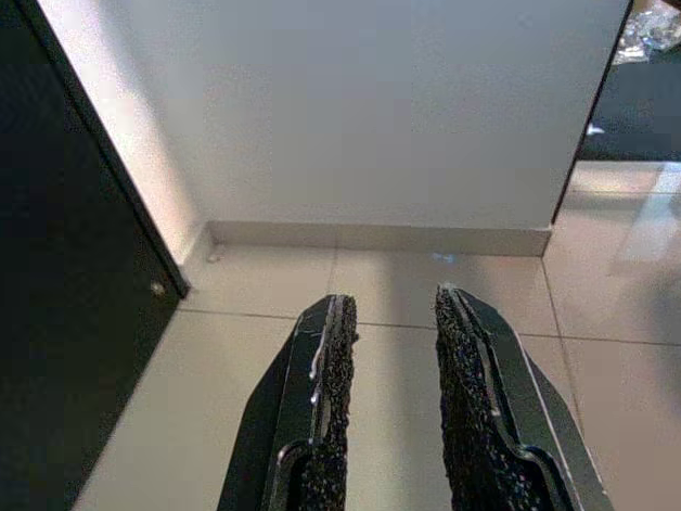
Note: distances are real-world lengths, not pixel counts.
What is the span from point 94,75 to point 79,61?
3.6 centimetres

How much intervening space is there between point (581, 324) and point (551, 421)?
1063mm

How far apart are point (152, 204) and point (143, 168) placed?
8.1 centimetres

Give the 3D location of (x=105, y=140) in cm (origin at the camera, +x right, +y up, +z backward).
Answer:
(-44.1, 21.6, -82.1)

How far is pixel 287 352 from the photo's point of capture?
81mm

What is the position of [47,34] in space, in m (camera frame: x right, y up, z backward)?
(-0.464, 0.350, -0.691)

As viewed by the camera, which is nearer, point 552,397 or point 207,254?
point 552,397

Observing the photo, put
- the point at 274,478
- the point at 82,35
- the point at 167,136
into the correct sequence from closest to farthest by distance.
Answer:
1. the point at 274,478
2. the point at 82,35
3. the point at 167,136

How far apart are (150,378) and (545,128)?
1009 mm

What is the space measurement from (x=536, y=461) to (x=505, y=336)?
0.087 feet

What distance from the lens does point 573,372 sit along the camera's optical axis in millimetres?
916

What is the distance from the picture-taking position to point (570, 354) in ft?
3.10

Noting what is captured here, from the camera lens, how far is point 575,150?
943 mm

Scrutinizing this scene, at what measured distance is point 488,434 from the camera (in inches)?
2.65

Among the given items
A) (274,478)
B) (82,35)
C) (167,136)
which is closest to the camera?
(274,478)

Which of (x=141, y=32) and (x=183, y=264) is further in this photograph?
(x=183, y=264)

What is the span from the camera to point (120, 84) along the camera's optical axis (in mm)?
867

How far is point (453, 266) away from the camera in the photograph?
113.6 cm

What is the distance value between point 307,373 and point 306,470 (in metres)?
0.02

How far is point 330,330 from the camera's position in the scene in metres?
0.09

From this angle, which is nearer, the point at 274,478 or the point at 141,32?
the point at 274,478

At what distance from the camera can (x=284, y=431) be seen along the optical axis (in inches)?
2.62

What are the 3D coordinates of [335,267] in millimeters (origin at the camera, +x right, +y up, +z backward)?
(-15, -31, -1160)
